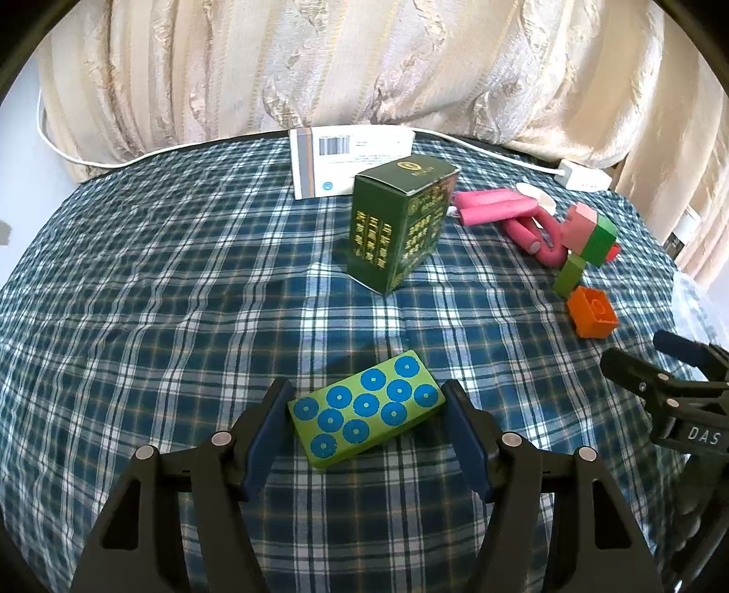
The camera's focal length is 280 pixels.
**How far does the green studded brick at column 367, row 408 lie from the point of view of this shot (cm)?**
The camera is 10.4 cm from the green studded brick at column 367, row 408.

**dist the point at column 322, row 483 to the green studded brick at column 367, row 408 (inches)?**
1.5 in

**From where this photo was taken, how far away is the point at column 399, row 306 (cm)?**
Roughly 15.8 cm.

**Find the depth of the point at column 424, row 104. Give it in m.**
Depth: 0.336 m.

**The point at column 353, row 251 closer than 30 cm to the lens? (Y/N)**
Y

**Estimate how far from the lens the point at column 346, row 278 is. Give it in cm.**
Around 16.8 cm.

